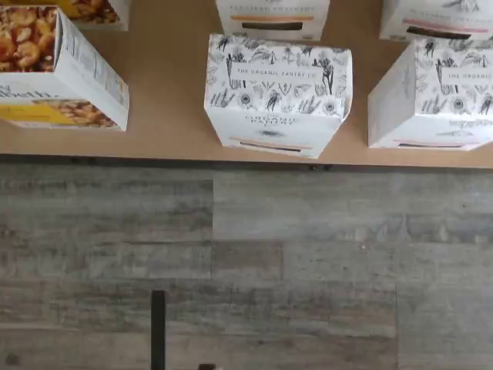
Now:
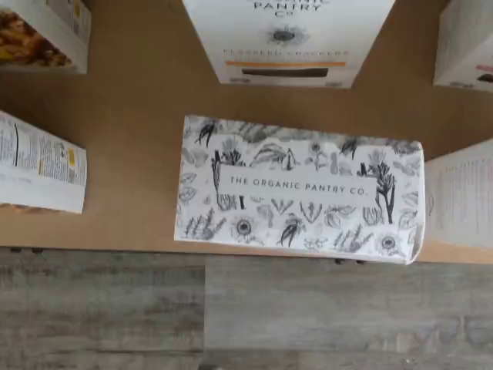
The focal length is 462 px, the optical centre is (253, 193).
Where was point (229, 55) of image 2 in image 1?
[233, 11]
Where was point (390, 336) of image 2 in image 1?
[351, 229]
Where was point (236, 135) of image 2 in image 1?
[240, 44]
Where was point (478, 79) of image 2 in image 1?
[407, 31]
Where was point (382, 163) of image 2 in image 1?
[326, 58]
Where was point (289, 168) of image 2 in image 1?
[272, 63]
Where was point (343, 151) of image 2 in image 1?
[303, 52]
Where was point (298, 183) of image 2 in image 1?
[277, 72]
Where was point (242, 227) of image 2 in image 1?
[244, 99]
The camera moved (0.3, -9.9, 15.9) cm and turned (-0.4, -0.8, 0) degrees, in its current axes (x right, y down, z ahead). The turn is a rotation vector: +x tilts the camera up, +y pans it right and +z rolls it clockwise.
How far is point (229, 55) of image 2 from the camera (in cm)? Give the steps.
Match in image 1: (233, 11)
Lens distortion: small
Corrected for the turn = (233, 11) rotated by (0.4, 0.8, 0) degrees = (239, 7)
Parallax in y = 7 - 55 = -48 px
Pixels from centre = 7 - 193 = -186 px
Depth = (focal length * move down - pixels from centre * move ahead) / parallax = (462 * (-9.9) - (-186) * 15.9) / (-48) = (-4573.8 - (-2957.4)) / (-48) = -1616.4 / (-48) = 33.7 cm
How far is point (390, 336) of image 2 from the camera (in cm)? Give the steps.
Match in image 1: (351, 229)
Lens distortion: small
Corrected for the turn = (351, 229) rotated by (0.4, 0.8, 0) degrees = (358, 226)
Parallax in y = 226 - 336 = -110 px
Pixels from centre = 226 - 193 = 33 px
Depth = (focal length * move down - pixels from centre * move ahead) / parallax = (462 * (-9.9) - 33 * 15.9) / (-110) = (-4573.8 - 524.7) / (-110) = -5098.5 / (-110) = 46.4 cm
